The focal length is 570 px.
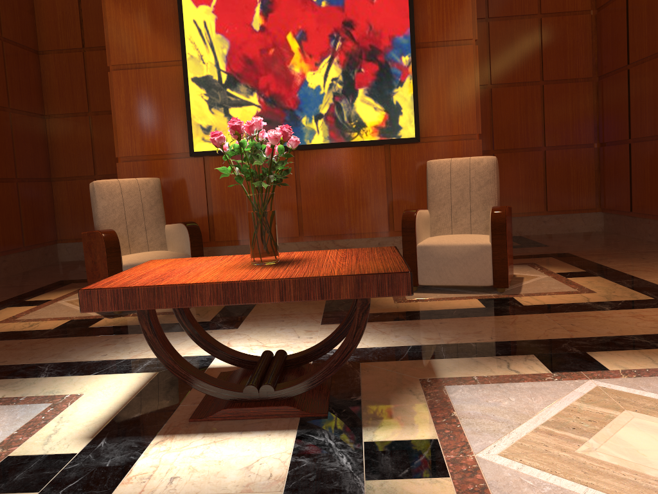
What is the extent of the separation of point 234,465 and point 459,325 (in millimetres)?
1768

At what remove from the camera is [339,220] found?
502cm

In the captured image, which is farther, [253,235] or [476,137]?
[476,137]

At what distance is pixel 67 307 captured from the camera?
4.39 m

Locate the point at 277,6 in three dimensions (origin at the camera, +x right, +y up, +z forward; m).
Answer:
(-0.43, 1.84, 4.82)

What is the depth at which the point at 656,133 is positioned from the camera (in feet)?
18.6

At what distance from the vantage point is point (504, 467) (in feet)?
5.43

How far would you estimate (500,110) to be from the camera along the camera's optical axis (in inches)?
276

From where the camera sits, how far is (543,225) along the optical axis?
7151 millimetres

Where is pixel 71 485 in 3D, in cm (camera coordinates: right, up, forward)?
(-77, -78, 171)

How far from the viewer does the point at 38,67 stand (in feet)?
23.5

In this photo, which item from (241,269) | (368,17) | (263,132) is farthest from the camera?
(368,17)

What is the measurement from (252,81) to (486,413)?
3.64 metres

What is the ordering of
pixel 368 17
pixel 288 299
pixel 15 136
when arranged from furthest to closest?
1. pixel 15 136
2. pixel 368 17
3. pixel 288 299

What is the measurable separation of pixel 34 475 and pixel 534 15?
7.02 meters

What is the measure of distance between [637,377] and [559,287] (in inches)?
70.6

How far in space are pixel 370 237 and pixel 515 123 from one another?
3.08m

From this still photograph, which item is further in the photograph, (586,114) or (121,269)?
(586,114)

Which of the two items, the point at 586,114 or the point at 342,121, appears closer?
the point at 342,121

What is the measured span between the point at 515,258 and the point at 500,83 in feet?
8.59

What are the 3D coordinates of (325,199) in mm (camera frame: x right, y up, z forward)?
(-31, 221, 5007)

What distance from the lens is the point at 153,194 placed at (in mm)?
4611

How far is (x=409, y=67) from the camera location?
15.8 ft
